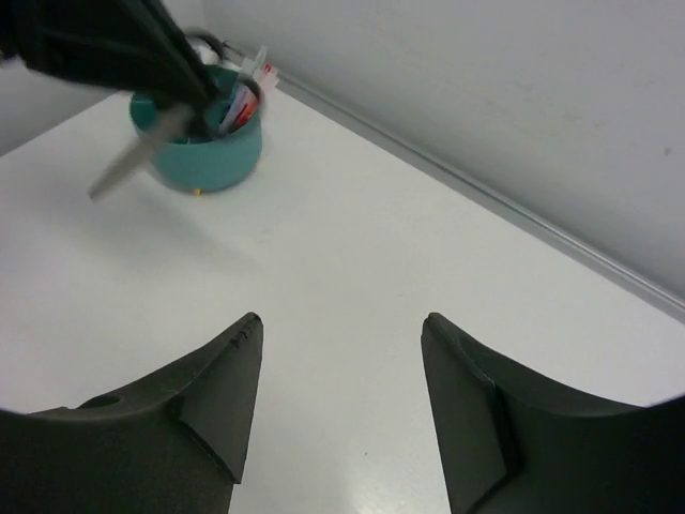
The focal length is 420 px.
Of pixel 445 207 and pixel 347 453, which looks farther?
pixel 445 207

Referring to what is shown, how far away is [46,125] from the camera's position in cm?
64.6

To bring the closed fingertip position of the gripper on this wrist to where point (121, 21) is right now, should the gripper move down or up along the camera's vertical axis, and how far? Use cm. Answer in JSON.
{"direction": "up", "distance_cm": 14.5}

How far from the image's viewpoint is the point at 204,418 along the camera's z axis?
88 millimetres

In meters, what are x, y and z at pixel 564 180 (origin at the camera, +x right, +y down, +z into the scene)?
(0.283, -0.103, 0.545)

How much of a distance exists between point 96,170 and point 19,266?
0.154 meters

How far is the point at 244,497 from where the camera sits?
1.203ft

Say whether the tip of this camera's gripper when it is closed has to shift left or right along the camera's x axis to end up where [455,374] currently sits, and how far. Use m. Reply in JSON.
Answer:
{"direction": "right", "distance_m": 0.029}

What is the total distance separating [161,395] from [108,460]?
0.079ft

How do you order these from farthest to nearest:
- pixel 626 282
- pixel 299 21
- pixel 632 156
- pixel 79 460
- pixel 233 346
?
pixel 299 21 → pixel 626 282 → pixel 632 156 → pixel 233 346 → pixel 79 460

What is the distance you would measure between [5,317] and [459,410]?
51.1cm

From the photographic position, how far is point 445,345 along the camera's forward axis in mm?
115

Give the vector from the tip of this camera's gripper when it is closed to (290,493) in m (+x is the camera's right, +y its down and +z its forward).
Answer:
(-0.049, 0.184, 0.223)

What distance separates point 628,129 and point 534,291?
0.207 metres

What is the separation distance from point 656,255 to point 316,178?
451mm

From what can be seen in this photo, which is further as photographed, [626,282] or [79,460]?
[626,282]

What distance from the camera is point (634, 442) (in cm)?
4.5

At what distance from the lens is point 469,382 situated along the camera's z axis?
0.093 meters

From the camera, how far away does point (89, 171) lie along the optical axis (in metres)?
0.548

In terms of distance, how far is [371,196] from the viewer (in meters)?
0.562

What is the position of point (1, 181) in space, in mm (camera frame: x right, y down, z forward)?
(-442, -100, 531)

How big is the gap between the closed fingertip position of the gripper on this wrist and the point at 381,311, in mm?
329

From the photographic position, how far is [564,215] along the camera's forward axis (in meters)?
0.577

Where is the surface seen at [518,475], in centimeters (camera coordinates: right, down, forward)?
(2.8, 3.5, 6.8)

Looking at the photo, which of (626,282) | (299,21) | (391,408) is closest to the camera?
(391,408)

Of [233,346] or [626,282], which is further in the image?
[626,282]

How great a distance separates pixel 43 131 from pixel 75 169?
0.170 meters
